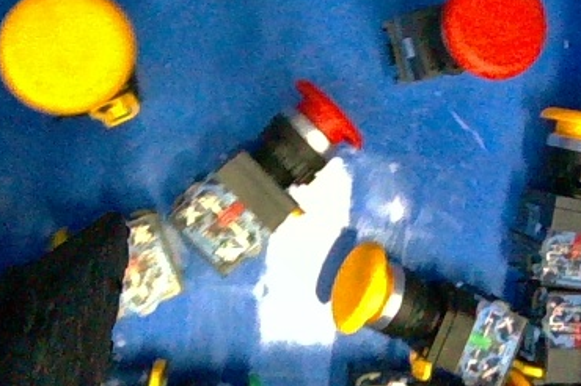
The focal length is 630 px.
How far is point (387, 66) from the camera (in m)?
0.27
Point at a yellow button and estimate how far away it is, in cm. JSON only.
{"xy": [66, 38], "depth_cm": 18.5}
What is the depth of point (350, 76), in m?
0.27
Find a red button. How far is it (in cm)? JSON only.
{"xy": [492, 14], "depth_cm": 21.7}
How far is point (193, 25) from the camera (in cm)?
25.9
